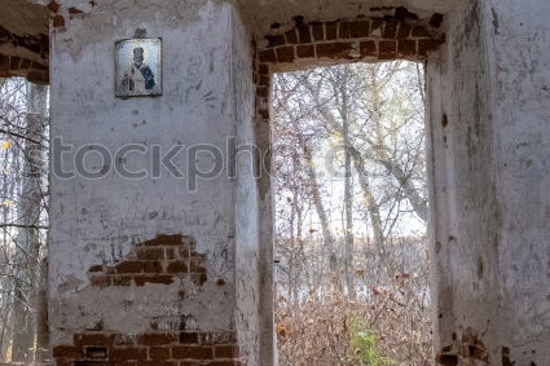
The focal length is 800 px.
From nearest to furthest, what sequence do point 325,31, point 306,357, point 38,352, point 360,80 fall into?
point 325,31 < point 306,357 < point 38,352 < point 360,80

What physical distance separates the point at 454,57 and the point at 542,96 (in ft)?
2.65

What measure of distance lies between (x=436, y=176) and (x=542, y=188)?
1.05 m

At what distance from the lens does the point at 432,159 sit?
539cm

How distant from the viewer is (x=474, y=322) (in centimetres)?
474

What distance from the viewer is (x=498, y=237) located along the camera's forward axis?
170 inches

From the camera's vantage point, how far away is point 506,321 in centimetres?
427

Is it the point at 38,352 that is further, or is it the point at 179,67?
the point at 38,352

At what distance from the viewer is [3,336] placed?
12.8m

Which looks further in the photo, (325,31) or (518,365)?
(325,31)

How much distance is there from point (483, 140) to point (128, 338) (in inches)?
86.8

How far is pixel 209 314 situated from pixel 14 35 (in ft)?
8.30

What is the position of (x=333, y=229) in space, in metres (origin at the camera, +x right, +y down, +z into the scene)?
(1.07, 0.88, 15.53)

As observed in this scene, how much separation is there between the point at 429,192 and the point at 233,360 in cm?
193

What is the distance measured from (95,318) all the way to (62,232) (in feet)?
1.70

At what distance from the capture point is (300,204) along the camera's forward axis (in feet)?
42.4

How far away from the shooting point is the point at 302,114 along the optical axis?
12142mm

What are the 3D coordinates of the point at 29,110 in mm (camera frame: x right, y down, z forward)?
(-3441, -1015, 10928)

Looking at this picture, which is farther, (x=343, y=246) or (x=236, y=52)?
(x=343, y=246)

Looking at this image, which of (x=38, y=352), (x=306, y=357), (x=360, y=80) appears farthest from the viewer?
(x=360, y=80)

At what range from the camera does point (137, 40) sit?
4.53 metres

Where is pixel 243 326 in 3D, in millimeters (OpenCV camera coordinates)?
(-180, 799, 4518)

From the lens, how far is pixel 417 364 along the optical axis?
7.60 metres
